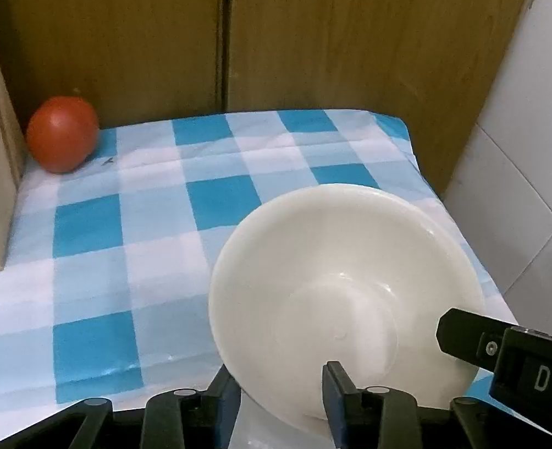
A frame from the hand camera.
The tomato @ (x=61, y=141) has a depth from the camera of 30.3 cm.
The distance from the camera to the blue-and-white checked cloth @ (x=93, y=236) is 28.4 cm.
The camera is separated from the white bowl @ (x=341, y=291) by 17.6 cm.
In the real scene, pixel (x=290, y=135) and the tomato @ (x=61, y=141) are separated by 21.2 cm, point to point.
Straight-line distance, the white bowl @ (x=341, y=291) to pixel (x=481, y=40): 41.8 cm.
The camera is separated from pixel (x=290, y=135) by 39.8 cm.
